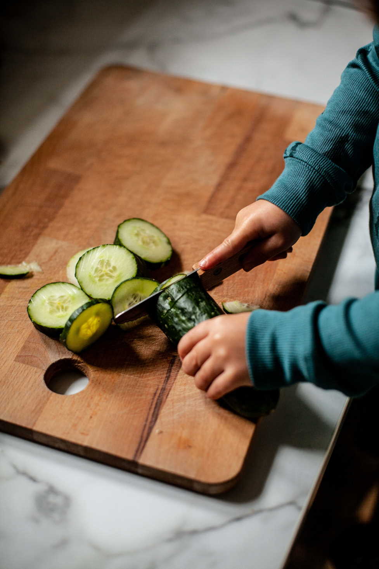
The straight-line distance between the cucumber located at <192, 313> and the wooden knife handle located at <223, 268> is 55 mm.
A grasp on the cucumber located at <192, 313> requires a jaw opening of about 42 mm.
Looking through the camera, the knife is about 637 mm away.
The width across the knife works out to 18 mm.
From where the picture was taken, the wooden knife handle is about 643 mm away.
